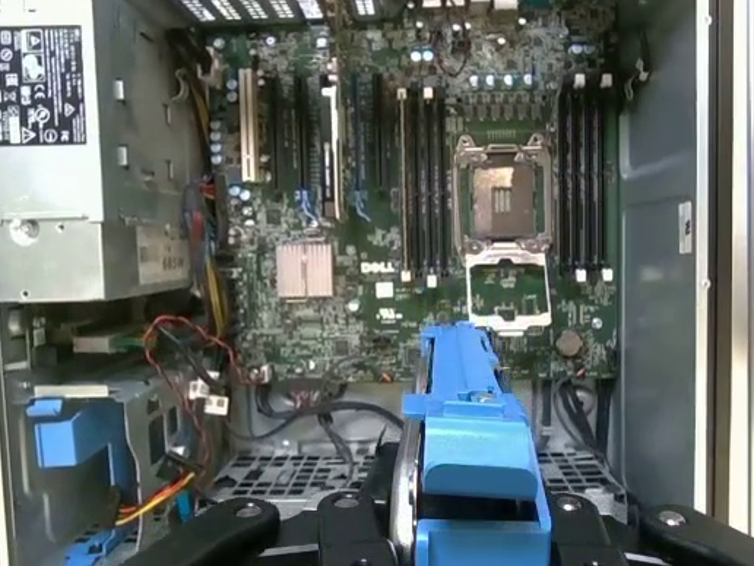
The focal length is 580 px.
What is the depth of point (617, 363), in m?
0.47
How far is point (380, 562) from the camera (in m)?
0.09
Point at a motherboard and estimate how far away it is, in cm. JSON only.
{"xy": [415, 168], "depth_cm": 45.6}
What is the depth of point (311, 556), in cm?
10.3
